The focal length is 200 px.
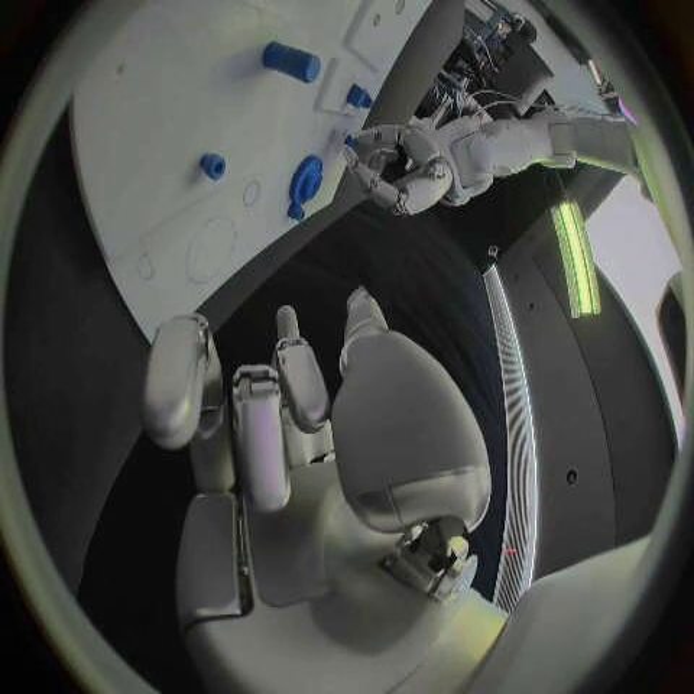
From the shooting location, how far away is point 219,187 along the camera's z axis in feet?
0.401

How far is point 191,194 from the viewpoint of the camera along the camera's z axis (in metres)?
0.097

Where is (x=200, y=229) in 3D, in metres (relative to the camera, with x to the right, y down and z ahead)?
(-0.124, -0.081, 0.130)

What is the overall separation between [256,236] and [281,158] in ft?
0.283

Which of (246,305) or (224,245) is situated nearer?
(224,245)

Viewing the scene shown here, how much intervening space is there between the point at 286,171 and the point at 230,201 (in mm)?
84

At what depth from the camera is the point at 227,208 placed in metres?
0.147

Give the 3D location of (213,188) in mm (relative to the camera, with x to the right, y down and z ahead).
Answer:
(-105, -103, 118)

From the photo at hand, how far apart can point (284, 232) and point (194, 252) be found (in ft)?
0.559

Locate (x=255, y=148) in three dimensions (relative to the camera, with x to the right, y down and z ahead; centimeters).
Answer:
(-7.8, -14.1, 12.8)

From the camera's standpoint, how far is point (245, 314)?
30.8cm

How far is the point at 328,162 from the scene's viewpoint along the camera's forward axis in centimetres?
26.1

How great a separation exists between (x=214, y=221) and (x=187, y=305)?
7.8 centimetres

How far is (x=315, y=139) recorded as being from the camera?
193 mm

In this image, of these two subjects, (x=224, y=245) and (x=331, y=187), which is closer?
(x=224, y=245)

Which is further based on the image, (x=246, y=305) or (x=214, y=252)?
(x=246, y=305)

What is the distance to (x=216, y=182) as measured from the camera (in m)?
0.117

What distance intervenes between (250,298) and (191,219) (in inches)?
8.42

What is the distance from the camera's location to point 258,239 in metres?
0.230

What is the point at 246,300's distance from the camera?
318 mm
